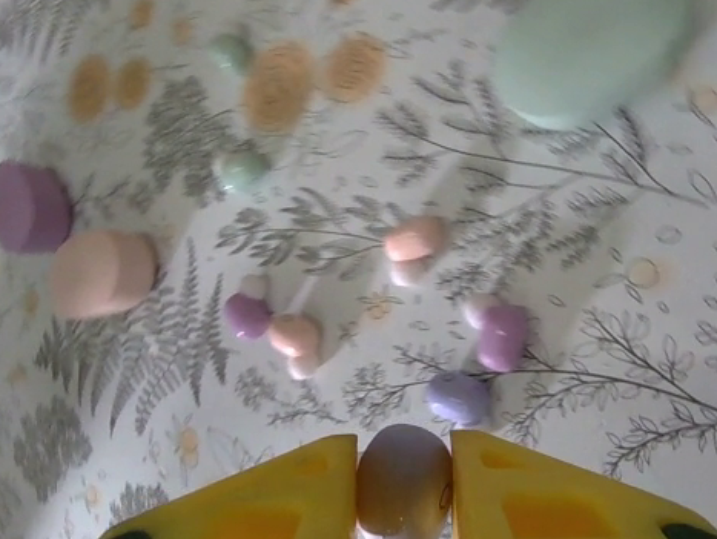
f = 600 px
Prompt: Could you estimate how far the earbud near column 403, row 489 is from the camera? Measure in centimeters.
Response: 8.5 centimeters.

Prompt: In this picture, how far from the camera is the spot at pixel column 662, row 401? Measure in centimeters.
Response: 17.4 centimeters.

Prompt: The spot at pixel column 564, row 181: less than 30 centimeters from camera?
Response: Yes.

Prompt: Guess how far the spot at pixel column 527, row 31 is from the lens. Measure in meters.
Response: 0.175 meters.

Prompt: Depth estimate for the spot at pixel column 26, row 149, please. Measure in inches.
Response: 15.2 inches.

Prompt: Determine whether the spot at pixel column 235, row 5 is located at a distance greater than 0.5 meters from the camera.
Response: No.

